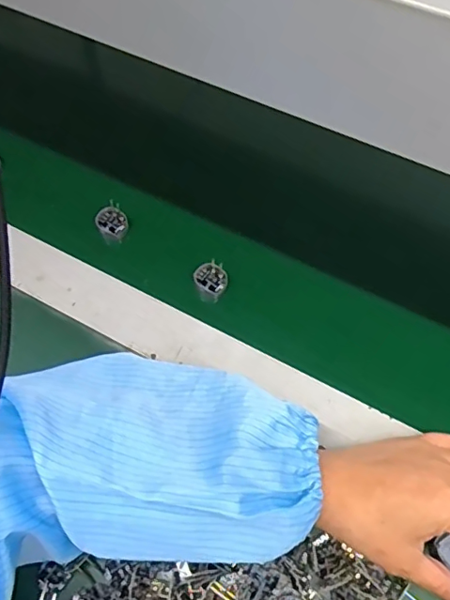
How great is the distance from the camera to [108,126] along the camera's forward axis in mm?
525

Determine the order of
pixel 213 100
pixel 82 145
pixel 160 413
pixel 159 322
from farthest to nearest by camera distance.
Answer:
pixel 213 100
pixel 82 145
pixel 159 322
pixel 160 413

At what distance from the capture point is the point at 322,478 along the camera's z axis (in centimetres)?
34.2

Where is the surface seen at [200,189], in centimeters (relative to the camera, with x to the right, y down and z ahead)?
(-3.2, -14.4, 70.1)

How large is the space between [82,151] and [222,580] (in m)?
0.392

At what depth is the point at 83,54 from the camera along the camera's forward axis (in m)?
0.432

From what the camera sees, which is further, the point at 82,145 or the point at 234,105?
the point at 234,105

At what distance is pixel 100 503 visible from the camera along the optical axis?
1.009ft

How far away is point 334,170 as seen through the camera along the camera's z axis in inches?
33.11

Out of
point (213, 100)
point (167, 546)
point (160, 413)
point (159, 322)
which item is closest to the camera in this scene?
point (167, 546)

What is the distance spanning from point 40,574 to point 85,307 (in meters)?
0.203

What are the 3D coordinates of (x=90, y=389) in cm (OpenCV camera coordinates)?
(-9.3, 6.1, 36.7)

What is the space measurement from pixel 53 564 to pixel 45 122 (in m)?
0.343

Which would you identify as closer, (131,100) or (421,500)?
(421,500)

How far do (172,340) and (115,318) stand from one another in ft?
0.173

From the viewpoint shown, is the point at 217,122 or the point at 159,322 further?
the point at 217,122

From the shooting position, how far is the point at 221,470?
0.315m

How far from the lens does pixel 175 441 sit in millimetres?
337

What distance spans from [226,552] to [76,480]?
10.1 cm

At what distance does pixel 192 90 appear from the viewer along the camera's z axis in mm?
593

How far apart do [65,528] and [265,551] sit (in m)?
0.121

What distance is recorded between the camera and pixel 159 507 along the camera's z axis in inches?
12.03

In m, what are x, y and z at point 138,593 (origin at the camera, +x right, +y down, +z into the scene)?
(-0.057, 0.194, 0.352)
